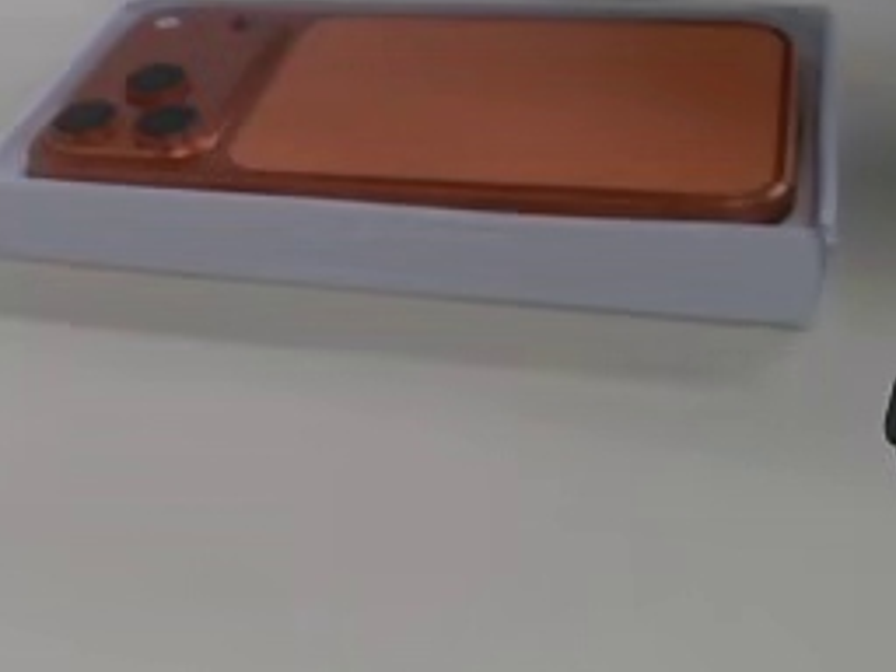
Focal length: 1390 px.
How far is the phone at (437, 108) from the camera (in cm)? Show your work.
Actual span ≈ 15.4 cm
Endpoints: (67, 94), (798, 123)
Span in pixels = √((798 − 67)² + (123 − 94)²) = 732 px
Depth = focal length × actual span / span in pixels = 1390 × 15.4 / 732 = 29.2 cm
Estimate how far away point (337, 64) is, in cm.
30.8
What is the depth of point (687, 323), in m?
0.25
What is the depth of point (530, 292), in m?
0.26
